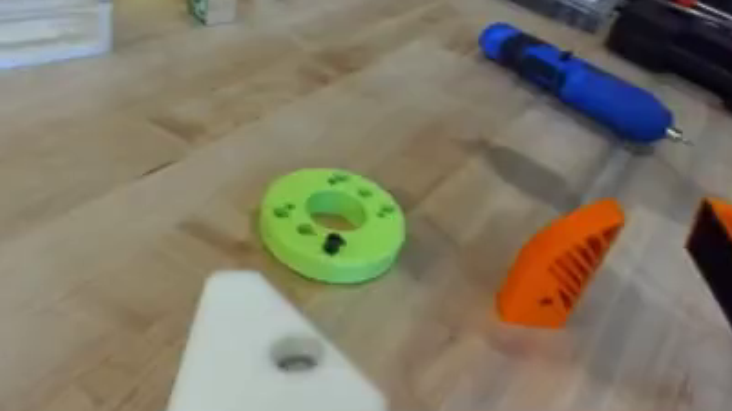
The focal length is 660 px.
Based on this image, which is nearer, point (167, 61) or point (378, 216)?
point (378, 216)

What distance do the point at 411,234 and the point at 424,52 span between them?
286 millimetres

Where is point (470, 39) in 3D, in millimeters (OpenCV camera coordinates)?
(113, -181, 715)

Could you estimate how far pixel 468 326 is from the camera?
382mm

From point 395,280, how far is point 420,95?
23.8 cm

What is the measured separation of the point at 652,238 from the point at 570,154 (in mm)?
107

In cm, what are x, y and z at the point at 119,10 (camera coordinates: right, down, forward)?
(-21.2, -16.9, 57.6)

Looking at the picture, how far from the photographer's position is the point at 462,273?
1.368ft

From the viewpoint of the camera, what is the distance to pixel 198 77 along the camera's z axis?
52.2cm

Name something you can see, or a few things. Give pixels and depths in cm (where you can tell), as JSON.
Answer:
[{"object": "bare white holder", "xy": [261, 382]}, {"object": "blue screwdriver", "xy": [583, 84], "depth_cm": 61.2}]

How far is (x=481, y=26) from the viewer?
0.752 meters

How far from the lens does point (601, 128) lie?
0.618 metres

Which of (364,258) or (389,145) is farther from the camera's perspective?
(389,145)

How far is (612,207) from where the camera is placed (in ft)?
1.173

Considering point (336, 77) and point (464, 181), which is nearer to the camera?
point (464, 181)

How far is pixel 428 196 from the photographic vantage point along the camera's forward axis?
47.1cm

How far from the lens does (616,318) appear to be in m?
0.417

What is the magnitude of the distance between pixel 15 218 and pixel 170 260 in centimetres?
8.6
